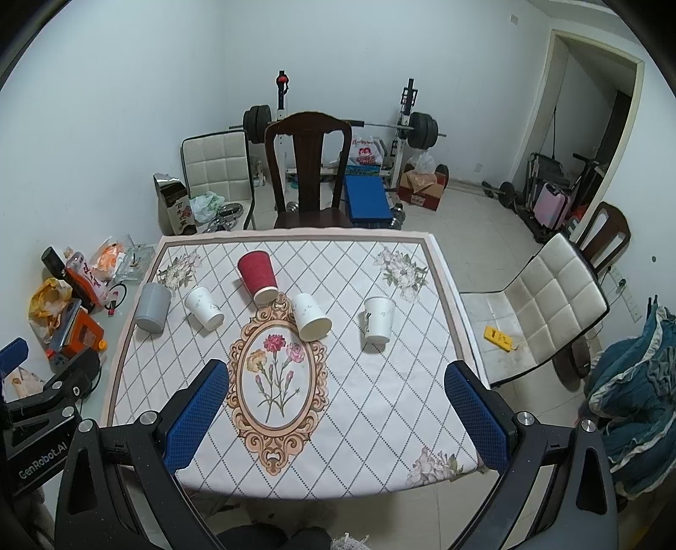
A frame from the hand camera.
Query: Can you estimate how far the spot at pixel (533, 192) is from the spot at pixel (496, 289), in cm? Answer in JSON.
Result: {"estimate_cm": 156.4}
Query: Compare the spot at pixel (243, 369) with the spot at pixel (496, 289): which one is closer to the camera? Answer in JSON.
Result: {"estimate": "spot at pixel (243, 369)"}
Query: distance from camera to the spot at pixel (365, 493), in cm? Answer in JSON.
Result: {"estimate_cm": 36.7}
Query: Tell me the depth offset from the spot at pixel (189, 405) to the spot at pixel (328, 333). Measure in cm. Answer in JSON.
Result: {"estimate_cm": 49.5}
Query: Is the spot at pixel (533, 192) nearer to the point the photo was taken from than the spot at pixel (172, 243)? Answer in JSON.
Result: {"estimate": false}
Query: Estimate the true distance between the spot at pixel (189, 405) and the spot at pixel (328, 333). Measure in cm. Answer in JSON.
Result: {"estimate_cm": 50.0}
